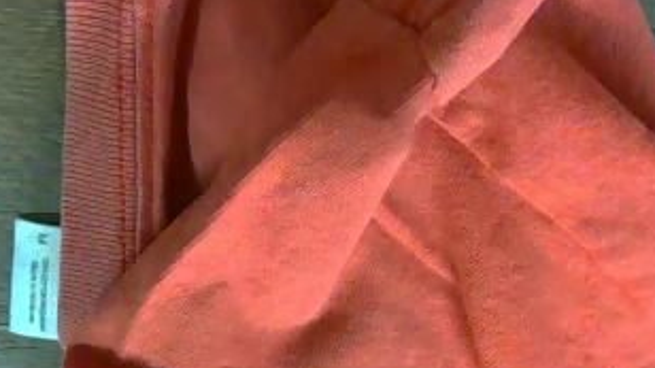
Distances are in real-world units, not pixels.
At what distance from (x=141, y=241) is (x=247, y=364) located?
0.042 metres

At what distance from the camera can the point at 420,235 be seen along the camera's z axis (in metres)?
0.172

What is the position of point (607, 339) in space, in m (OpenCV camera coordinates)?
(0.074, 0.041, 0.191)

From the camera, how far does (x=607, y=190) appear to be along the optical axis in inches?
6.58

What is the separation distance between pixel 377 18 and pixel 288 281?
6.2 cm

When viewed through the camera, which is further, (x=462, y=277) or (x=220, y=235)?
(x=462, y=277)

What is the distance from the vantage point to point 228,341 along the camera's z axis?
16.6 centimetres

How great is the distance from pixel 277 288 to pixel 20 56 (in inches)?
3.06

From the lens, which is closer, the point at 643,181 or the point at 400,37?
the point at 400,37

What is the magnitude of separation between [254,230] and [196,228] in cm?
1.2

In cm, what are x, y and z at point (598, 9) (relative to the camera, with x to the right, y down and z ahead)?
(5.9, -3.8, 15.7)

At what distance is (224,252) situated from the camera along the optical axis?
0.493ft

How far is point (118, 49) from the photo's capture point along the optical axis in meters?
0.144

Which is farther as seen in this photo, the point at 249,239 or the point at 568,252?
the point at 568,252

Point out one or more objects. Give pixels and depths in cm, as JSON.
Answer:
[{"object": "white label", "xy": [35, 277], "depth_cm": 16.8}]

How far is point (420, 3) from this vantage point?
0.136m

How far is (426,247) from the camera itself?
0.174 m

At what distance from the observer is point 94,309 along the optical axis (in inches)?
6.27
